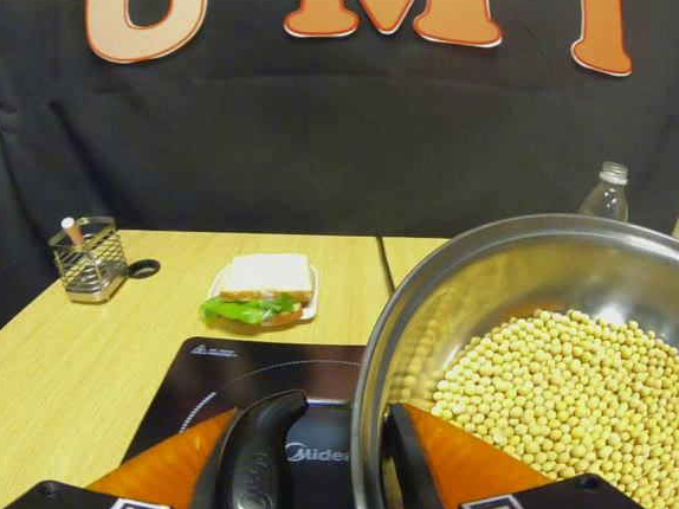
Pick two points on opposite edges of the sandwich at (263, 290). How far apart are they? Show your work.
True size ≈ 11.2 cm
Edge pixels: (220, 290), (314, 290)
Apparent size = 314 - 220 = 94 px
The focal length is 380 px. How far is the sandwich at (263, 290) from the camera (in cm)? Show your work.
Depth = focal length * true size / apparent size = 380 * 11.2 / 94 = 45.3 cm
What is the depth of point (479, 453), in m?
0.09
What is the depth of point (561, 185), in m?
0.59
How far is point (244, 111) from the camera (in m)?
0.64
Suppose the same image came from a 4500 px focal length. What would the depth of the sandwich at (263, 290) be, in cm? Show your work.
Depth = focal length * true size / apparent size = 4500 * 11.2 / 94 = 536.2 cm
